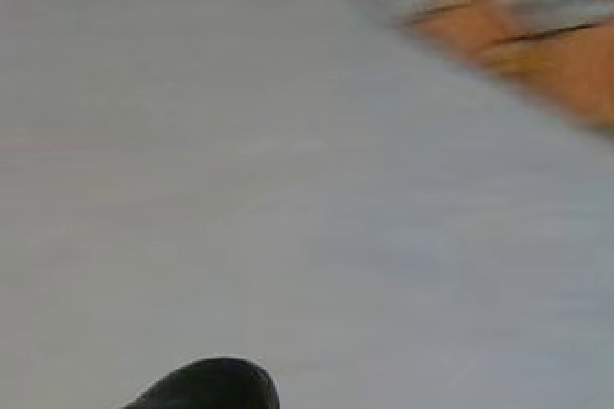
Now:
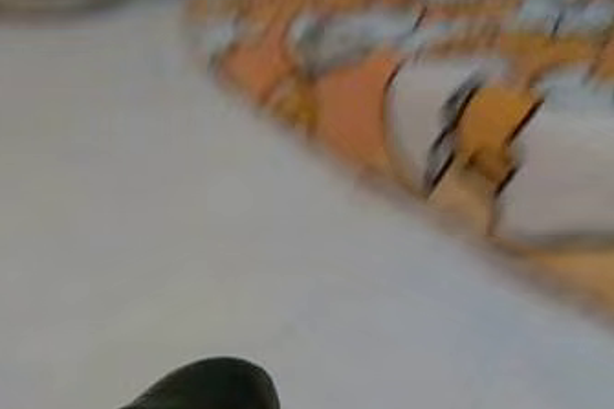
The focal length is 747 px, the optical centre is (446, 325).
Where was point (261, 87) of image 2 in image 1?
[471, 48]
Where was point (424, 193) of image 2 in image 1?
out of view
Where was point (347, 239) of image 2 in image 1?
[605, 174]
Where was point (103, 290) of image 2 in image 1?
[429, 202]
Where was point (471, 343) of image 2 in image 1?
out of view
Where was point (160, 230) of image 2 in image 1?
[445, 159]
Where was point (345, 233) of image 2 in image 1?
[601, 170]
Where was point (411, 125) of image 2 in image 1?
out of view
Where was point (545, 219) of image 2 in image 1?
out of view
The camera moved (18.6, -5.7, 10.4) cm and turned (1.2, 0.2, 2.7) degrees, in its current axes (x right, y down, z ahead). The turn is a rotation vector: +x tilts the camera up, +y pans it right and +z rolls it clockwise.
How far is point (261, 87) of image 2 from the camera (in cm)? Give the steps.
In image 1: (471, 48)
Lens distortion: small
Without the rotation = (471, 48) rotated by (-1.2, -0.2, -2.7) degrees = (456, 65)
Shift in x = 456 − 261 = 195 px
Pixels from centre = 456 − 446 = 10 px
Depth = (focal length × move right − pixels from centre × move ahead) ÷ shift = (747 × 18.6 − 10 × 10.4) ÷ 195 = (13894.2 − 104) ÷ 195 = 13790.2 ÷ 195 = 70.7 cm
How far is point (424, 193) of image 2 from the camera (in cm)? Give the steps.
In image 1: out of view, so can't triangulate
Depth by eye ≈ 51.7 cm
